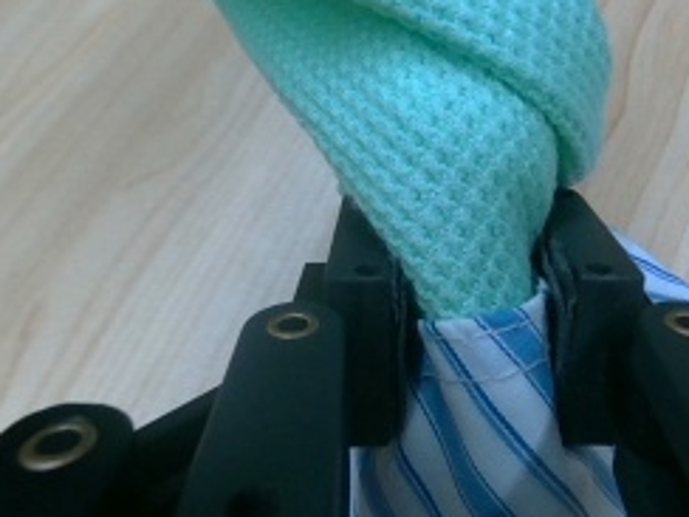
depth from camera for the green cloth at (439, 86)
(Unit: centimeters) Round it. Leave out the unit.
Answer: 8
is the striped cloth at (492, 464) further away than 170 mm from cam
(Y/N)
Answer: N.
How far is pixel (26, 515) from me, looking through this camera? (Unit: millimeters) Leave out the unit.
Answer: 56
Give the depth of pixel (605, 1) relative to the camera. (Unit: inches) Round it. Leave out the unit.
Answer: 8
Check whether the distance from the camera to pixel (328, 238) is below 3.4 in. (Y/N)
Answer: N.
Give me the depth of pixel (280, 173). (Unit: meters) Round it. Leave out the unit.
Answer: 0.19
